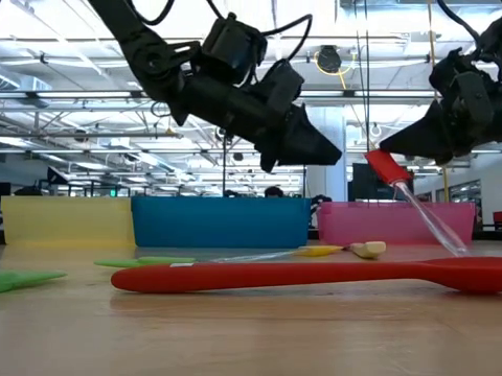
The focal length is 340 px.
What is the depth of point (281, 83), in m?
0.349
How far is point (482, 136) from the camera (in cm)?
37.7
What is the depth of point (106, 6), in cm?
41.3
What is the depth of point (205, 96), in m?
0.412
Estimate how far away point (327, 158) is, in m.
0.441
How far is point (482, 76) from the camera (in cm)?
31.3
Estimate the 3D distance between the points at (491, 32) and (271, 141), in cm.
29.0
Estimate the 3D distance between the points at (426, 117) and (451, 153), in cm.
8.8
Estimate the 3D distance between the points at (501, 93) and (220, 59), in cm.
32.5
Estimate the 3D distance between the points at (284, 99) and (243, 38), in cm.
14.2
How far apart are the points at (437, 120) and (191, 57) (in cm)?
29.3
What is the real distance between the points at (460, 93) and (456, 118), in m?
0.060
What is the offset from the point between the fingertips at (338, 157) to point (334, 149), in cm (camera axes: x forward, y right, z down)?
-1.4, -0.7, -0.8
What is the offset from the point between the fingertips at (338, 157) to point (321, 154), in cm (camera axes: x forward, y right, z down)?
-1.8, -2.3, -0.2
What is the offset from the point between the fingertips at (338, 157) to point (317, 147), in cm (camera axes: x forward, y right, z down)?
-2.2, -2.8, -0.9
